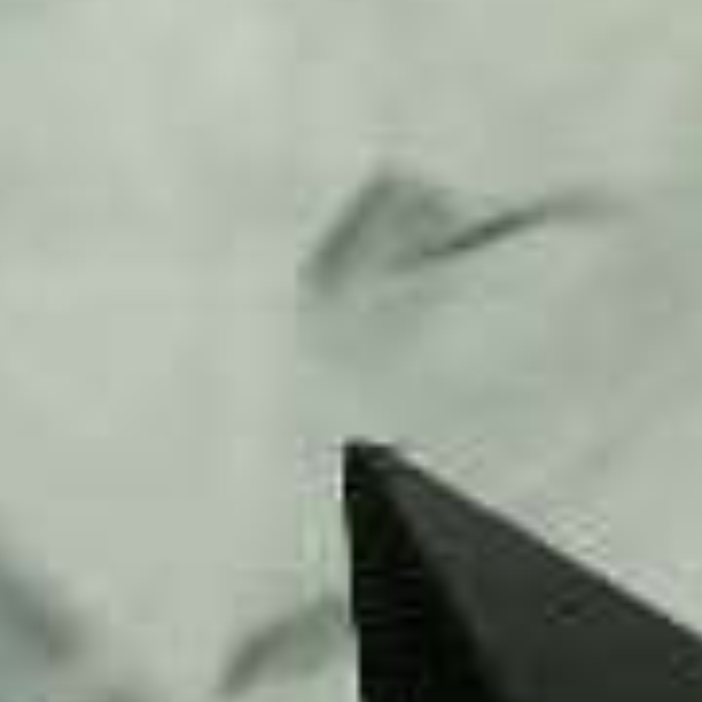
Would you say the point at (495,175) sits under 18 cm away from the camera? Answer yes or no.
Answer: No.
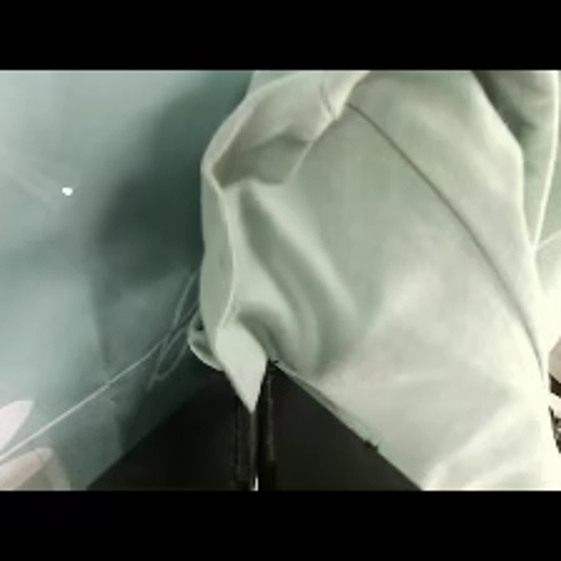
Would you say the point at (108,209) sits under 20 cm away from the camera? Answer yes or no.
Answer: Yes.
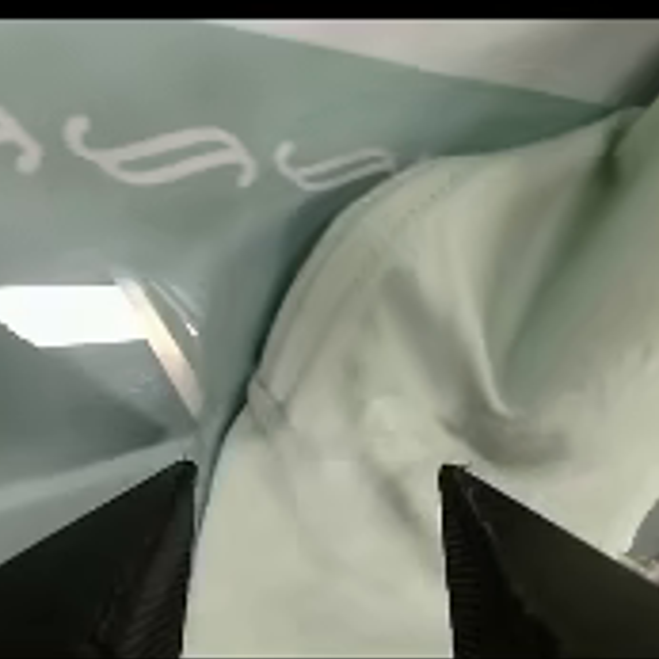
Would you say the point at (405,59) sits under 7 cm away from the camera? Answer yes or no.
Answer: No.
